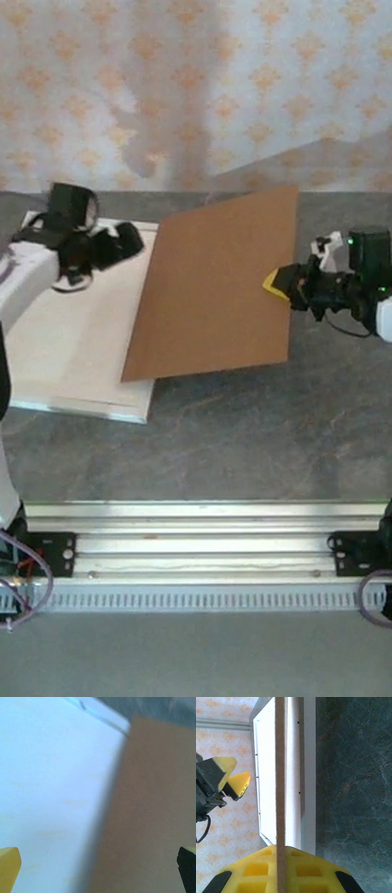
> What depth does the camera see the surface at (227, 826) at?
I'd estimate 747 millimeters.
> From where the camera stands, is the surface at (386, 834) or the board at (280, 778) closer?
The board at (280, 778) is nearer the lens.
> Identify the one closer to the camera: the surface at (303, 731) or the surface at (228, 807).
It's the surface at (303, 731).
